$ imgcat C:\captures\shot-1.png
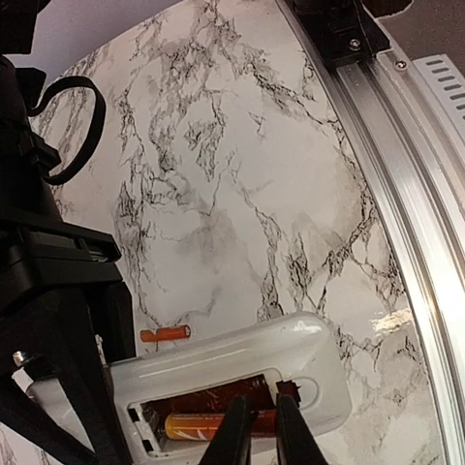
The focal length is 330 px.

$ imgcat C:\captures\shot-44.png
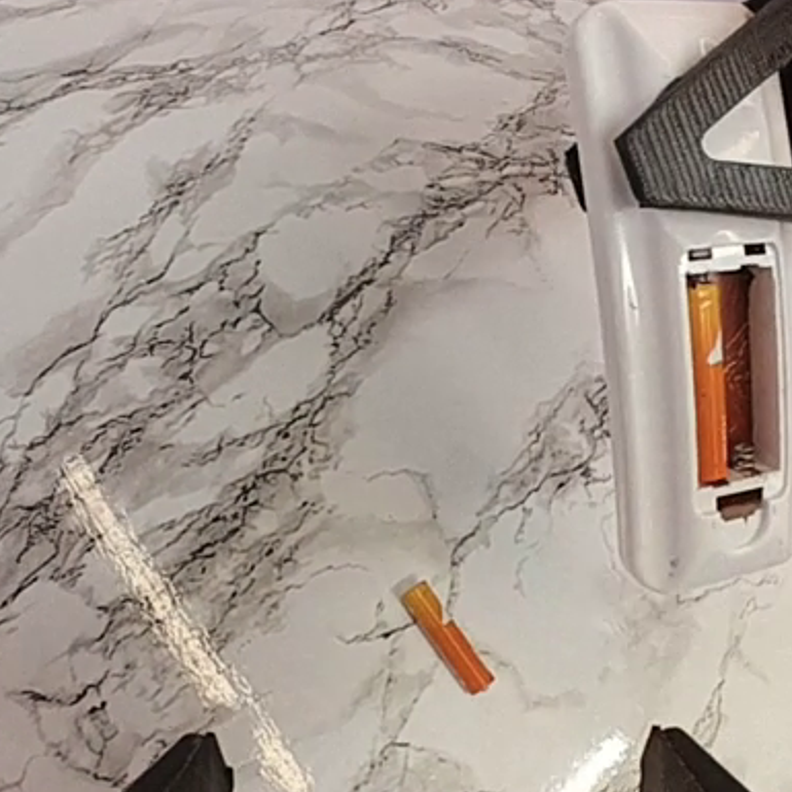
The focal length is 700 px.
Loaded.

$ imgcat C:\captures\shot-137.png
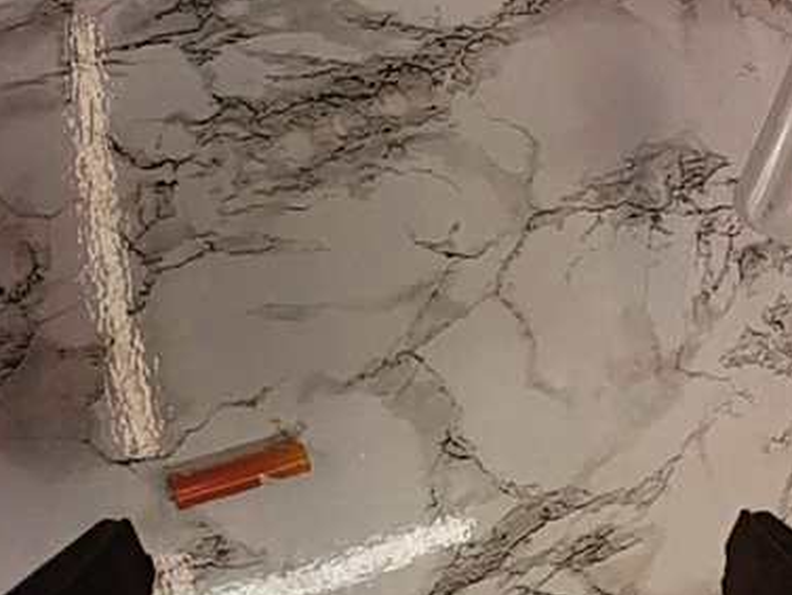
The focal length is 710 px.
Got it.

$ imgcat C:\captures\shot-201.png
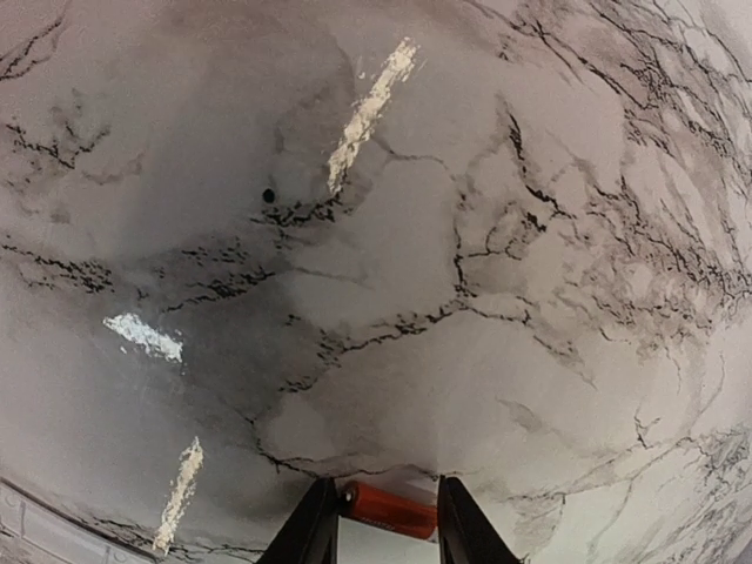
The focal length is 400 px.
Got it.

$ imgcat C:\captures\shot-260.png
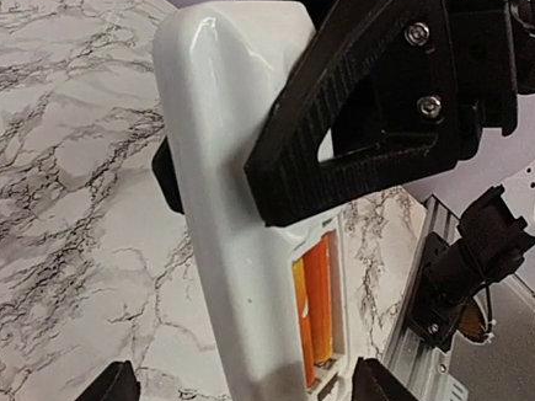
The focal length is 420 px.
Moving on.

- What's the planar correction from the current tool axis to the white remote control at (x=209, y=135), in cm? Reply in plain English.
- In the plane at right angles to the fingers, the tool must move to align with the white remote control at (x=209, y=135) by 0.7 centimetres to the left and 6.0 centimetres up.
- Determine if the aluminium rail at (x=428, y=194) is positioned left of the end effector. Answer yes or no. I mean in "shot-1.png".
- No.
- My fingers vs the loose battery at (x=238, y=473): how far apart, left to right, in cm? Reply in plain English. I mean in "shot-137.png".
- The arm's lateral step to align the jaws with the loose battery at (x=238, y=473) is 5.8 centimetres to the left.
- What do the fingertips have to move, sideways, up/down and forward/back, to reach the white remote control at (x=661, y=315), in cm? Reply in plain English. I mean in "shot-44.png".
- The three-part move needed to put the fingertips on the white remote control at (x=661, y=315) is 4.4 centimetres to the right, 5.1 centimetres up and 6.1 centimetres forward.
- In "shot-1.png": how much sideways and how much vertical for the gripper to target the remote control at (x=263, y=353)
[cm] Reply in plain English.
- The sideways and vertical offset from the gripper's axis to the remote control at (x=263, y=353) is 0.0 centimetres to the right and 1.0 centimetres up.
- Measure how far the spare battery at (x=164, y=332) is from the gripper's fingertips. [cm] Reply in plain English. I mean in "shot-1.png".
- Distance from the claw tips to the spare battery at (x=164, y=332) is estimated at 17.1 centimetres.
